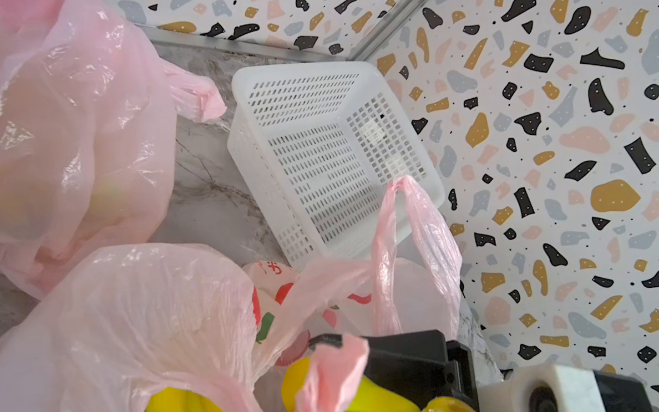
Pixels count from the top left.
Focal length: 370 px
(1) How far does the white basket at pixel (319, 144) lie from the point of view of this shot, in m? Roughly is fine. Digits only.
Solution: 0.64
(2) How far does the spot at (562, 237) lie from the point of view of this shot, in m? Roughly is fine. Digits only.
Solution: 0.69
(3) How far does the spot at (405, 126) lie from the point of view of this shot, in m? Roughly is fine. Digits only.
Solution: 0.66
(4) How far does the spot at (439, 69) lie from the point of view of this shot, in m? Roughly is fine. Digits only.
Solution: 0.78
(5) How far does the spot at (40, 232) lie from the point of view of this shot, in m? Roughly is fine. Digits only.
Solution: 0.23
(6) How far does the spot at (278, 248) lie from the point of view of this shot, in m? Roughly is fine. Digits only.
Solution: 0.50
